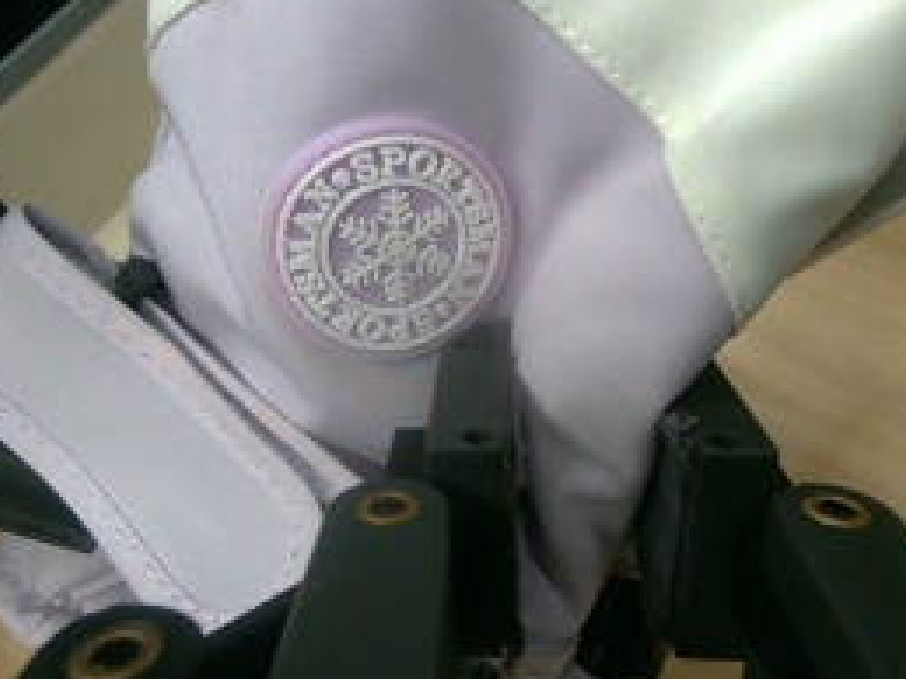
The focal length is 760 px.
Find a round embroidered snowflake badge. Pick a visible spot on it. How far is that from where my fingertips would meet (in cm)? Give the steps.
Where the fingertips would meet: pixel (551, 414), depth ≈ 11.2 cm
Round embroidered snowflake badge: pixel (393, 218), depth ≈ 8.4 cm
Forward = object depth - fingertip depth = 8.4 - 11.2 = -2.8 cm
Right of the fingertips ≈ -2.0 cm
Down from the fingertips ≈ -2.4 cm
Straight-line distance = sqrt(forward^2 + right^2 + down^2) = sqrt((-2.8)^2 + (-2.0)^2 + (-2.4)^2) = 4.2 cm
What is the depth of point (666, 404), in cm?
8.5
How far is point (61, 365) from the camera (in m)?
0.092
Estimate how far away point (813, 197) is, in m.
0.076
